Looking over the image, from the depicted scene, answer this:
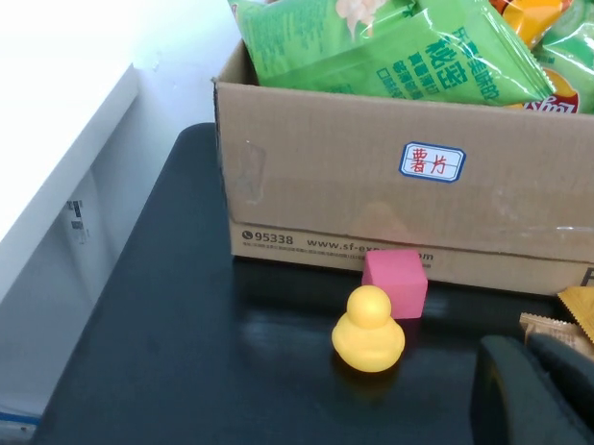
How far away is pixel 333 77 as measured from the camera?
351 mm

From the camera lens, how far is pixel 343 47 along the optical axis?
0.340 metres

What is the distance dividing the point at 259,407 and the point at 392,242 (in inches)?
5.69

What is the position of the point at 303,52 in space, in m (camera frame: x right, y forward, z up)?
(0.004, 0.356, 0.104)

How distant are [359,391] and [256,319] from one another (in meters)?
0.089

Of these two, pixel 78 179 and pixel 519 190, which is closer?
pixel 519 190

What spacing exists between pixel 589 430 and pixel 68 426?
12.64 inches

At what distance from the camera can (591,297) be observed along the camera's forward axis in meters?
0.393

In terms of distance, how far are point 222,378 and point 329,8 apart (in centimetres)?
23.4

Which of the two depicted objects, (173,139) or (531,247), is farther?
(173,139)

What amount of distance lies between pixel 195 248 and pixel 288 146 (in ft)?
0.453

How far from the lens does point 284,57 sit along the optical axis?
0.362m

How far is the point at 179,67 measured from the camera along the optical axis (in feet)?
1.903

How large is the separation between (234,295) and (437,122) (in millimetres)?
188

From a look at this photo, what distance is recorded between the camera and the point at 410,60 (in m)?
0.328

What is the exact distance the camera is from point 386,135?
35.0 cm

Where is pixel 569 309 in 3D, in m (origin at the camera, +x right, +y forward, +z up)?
(0.185, 0.398, -0.060)

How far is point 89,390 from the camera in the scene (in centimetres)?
35.5

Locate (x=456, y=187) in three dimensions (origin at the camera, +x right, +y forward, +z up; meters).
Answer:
(0.100, 0.366, 0.022)

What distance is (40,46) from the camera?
0.592 metres

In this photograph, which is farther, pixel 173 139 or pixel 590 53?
pixel 173 139
